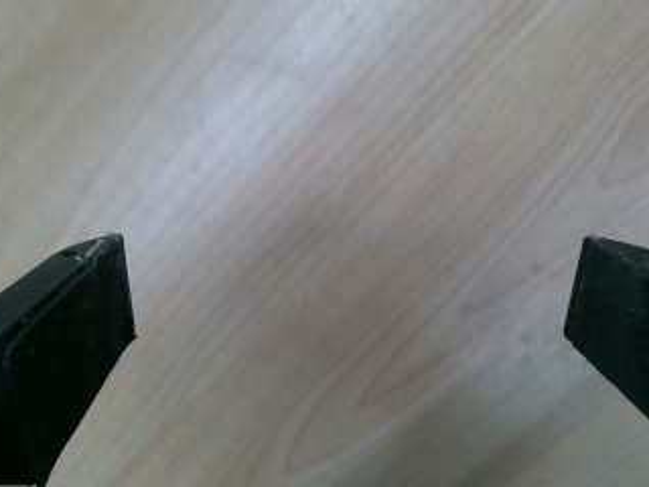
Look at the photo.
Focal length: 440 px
Operator: How much distance separates the camera from the surface at [53, 126], in metres?
Robot: 0.148
Operator: What distance is there between the surface at [53, 126] and the surface at [232, 224], in metres?
Robot: 0.071
Operator: What's the z-distance of the surface at [203, 80] from the camera, in metres?
Robot: 0.146
Operator: Estimate how far the surface at [147, 272] lies from the surface at [327, 84] in the physical scene. In metres, please.
Robot: 0.091
Operator: What's the depth to the surface at [439, 203], in metres?
Robot: 0.149
Operator: Under 0.07 meters from the camera, the surface at [327, 84]? (Y/N)
Robot: N
